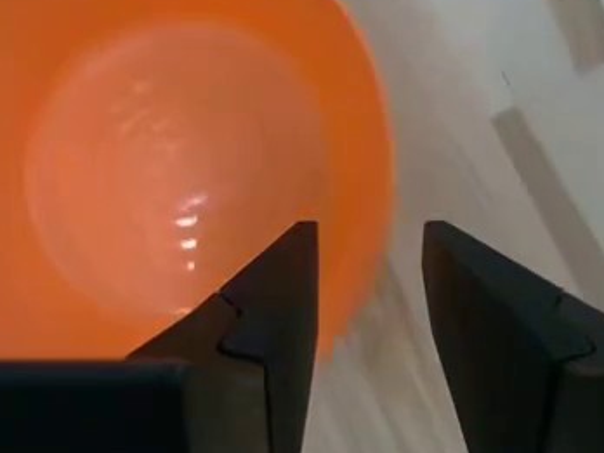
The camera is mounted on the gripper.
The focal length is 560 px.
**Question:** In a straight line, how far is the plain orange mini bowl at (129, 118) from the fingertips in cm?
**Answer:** 9.0 centimetres.

